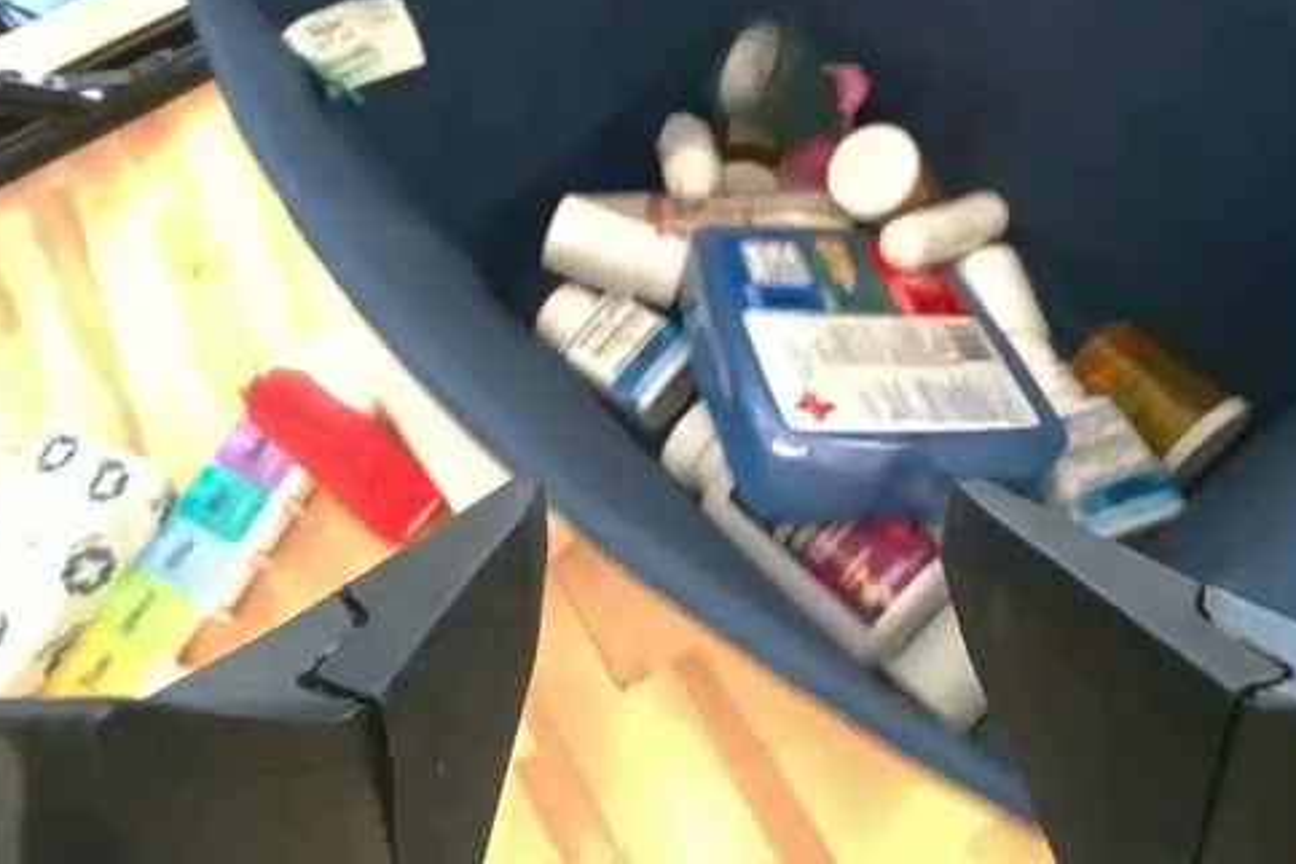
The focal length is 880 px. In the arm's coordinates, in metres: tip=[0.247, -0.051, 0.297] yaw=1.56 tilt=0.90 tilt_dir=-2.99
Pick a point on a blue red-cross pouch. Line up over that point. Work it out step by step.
Blue red-cross pouch: pixel (862, 382)
Spot straight below the gripper: (855, 782)
Gap right in the picture ≈ 0.019 m
Gap up in the picture ≈ 0.137 m
Picture right, in the arm's axes = (cos(yaw), sin(yaw)) = (cos(1.56), sin(1.56)) = (0.011, 1.000)
Picture up, in the arm's axes = (-sin(yaw), cos(yaw)) = (-1.000, 0.011)
Move = gap right × picture right + gap up × picture up = 0.019 × (0.011, 1.000) + 0.137 × (-1.000, 0.011) = (-0.137, 0.021) m
New position = tip + move = (0.247, -0.051) + (-0.137, 0.021) = (0.110, -0.030) m
Distance to move = √((-0.137)² + 0.021²) = 0.139 m
Already lined up (within 0.02 m)? 0.139 ≥ 0.02, so no
